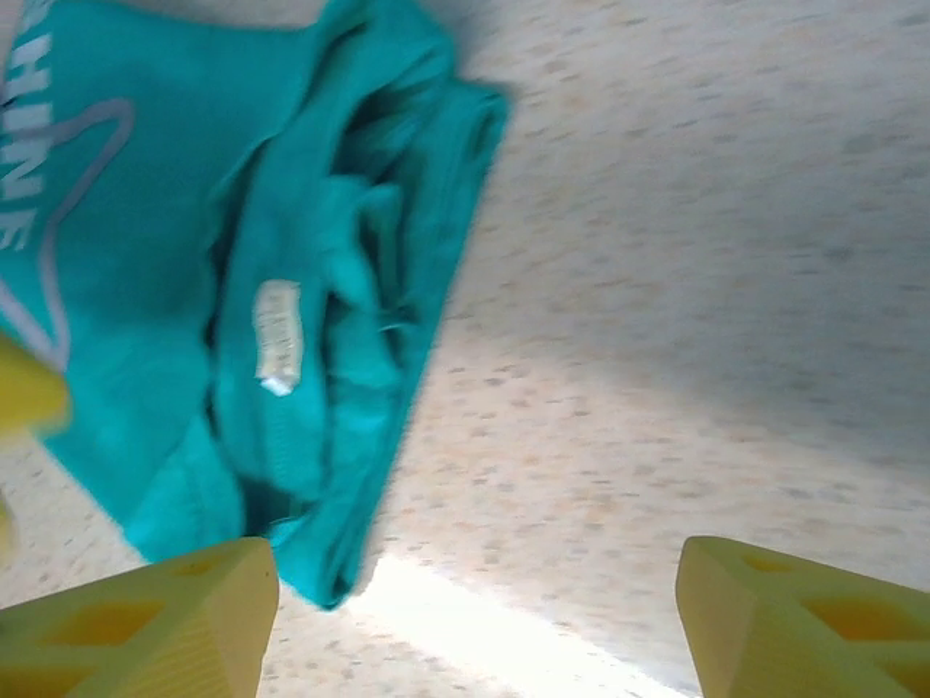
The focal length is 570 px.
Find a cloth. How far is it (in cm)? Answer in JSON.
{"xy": [237, 207], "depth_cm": 22.0}
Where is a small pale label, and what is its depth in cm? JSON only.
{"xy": [279, 333], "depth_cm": 20.6}
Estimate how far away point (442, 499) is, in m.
0.202
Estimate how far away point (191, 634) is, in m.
0.068
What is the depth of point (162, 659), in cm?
6.2
